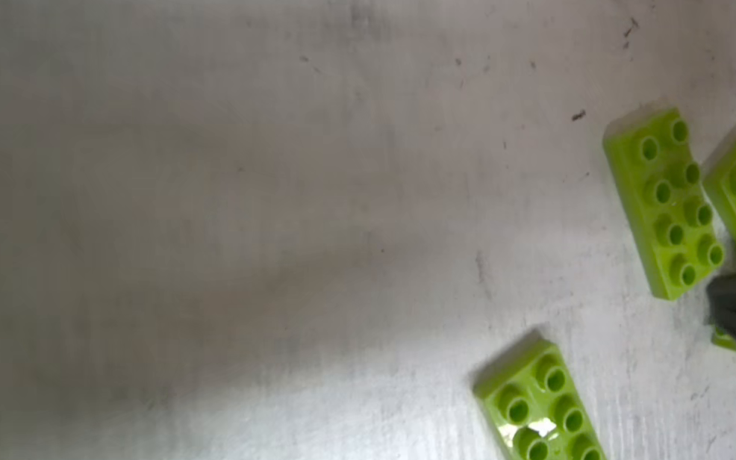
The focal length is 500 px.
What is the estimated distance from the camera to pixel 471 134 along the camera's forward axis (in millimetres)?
160

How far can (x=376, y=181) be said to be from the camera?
0.509 feet

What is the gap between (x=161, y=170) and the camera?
0.145 m

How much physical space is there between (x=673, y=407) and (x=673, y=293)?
0.048 m

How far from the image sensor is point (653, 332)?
0.179 m

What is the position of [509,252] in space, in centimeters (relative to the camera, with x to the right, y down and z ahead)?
(4.9, 0.7, 16.5)

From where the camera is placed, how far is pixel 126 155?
0.143 meters

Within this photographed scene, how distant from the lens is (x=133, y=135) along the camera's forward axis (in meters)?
0.143

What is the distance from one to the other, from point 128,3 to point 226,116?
3.2cm

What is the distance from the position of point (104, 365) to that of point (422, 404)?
3.36 inches

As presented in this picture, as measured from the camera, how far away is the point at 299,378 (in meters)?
0.153

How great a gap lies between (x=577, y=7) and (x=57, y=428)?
19.1 cm

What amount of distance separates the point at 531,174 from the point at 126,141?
0.383ft

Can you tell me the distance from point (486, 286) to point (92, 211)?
109 millimetres

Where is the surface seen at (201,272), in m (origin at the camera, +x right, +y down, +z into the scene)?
(-0.041, 0.011, 0.147)

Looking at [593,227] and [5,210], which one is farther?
[593,227]

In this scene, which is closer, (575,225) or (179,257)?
(179,257)

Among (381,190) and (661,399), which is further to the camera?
(661,399)

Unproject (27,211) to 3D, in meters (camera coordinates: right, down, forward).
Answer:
(-0.076, -0.004, 0.140)

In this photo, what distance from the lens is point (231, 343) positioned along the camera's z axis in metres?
0.149

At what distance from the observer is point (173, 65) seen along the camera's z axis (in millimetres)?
144
